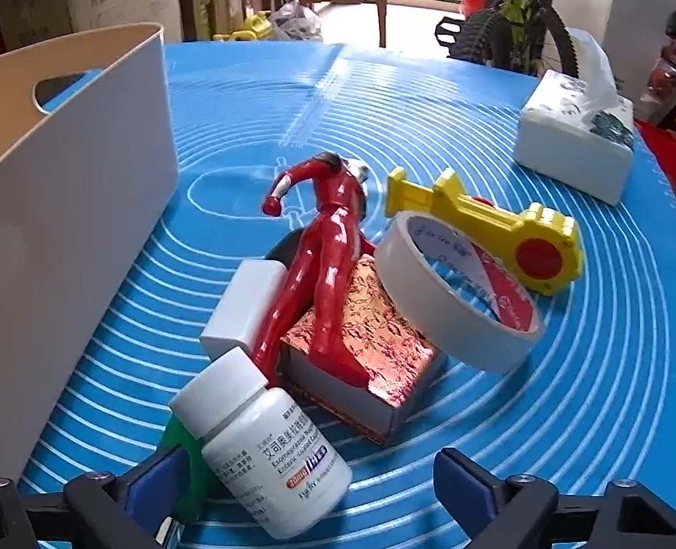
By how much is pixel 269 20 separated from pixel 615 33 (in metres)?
1.212

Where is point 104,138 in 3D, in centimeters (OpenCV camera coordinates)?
(-10.3, -6.5, 18.5)

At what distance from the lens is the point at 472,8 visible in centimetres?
175.9

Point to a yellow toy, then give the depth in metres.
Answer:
[509,228], 0.227 metres

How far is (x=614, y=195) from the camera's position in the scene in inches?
11.82

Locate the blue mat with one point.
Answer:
(602, 347)

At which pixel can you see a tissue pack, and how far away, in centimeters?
(577, 147), 29.6 centimeters

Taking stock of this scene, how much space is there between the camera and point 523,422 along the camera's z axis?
0.603 feet

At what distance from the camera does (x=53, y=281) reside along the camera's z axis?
164 mm

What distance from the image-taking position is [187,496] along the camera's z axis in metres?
0.144

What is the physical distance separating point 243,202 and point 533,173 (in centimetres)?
21.5

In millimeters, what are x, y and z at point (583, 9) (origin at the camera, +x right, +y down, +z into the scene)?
(798, -907, 1189)

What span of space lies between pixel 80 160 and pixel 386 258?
13.4 centimetres

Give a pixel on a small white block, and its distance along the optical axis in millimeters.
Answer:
(241, 309), 182 millimeters

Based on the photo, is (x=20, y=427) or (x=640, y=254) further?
(x=640, y=254)

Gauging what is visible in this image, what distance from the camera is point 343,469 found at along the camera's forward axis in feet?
0.461

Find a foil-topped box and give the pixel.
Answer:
[366, 359]

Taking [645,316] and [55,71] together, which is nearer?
[645,316]

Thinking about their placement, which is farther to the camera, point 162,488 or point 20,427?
point 20,427

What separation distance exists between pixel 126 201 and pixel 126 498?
16.8 centimetres

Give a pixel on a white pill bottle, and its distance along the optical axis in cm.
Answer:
(276, 440), 13.2 cm

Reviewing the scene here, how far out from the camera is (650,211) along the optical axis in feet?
1.015

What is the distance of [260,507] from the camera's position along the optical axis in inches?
5.10
